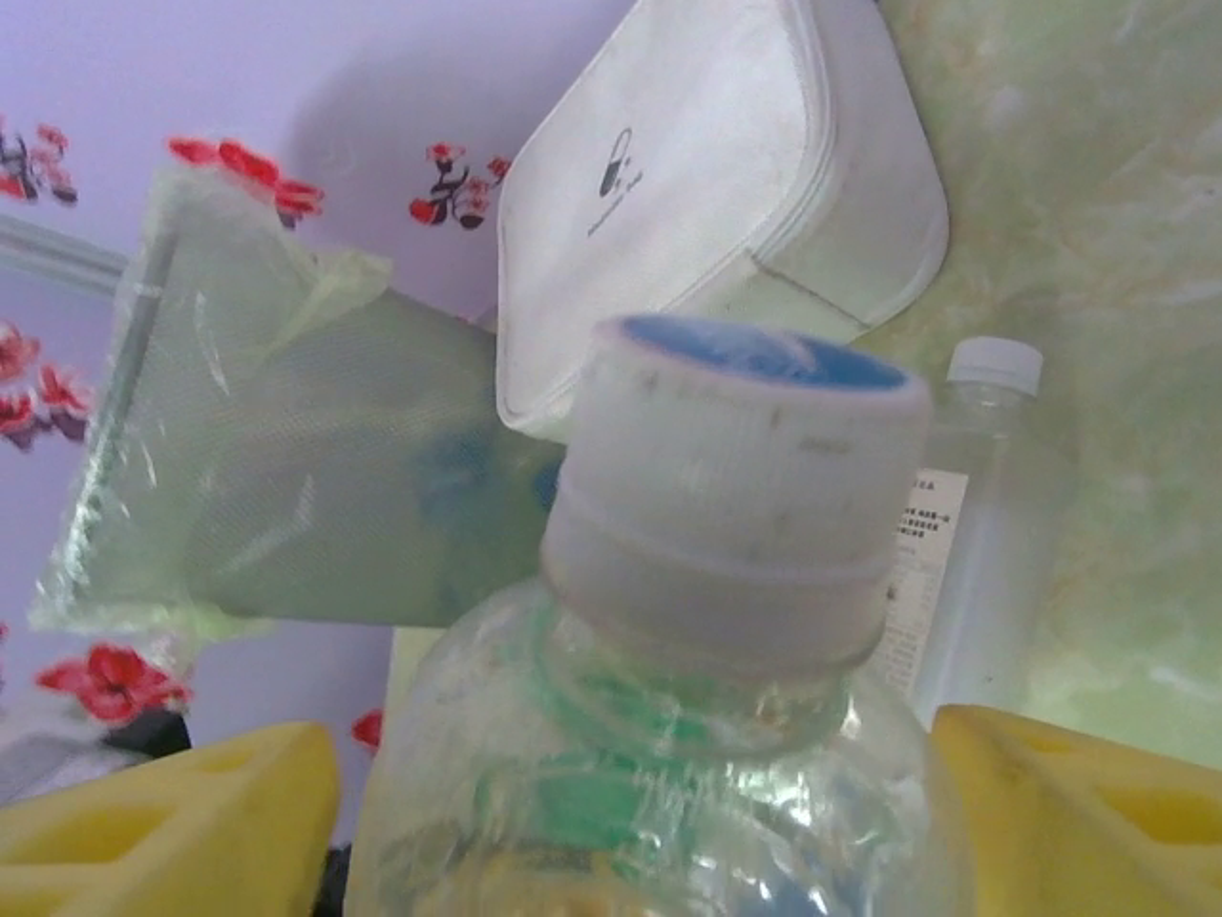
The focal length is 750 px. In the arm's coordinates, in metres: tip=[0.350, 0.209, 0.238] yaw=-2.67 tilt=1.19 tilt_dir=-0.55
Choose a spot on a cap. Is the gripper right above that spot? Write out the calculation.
Cap: at (736, 461)
Where the gripper would land: (630, 751)
Error right in the image ≈ 0.032 m
Error up in the image ≈ 0.024 m
Image right, in the arm's axes = (cos(yaw), sin(yaw)) = (cos(-2.67), sin(-2.67)) = (-0.891, -0.454)
Image up, in the arm's axes = (-sin(yaw), cos(yaw)) = (0.454, -0.891)
Move = error right · image right + error up · image up = 0.032 · (-0.891, -0.454) + 0.024 · (0.454, -0.891) = (-0.018, -0.036) m
Goal = tip + move = (0.350, 0.209) + (-0.018, -0.036) = (0.332, 0.173) m
Distance to move = √((-0.018)² + (-0.036)²) = 0.040 m
Lined up (within 0.02 m)? 0.040 ≥ 0.02, so no
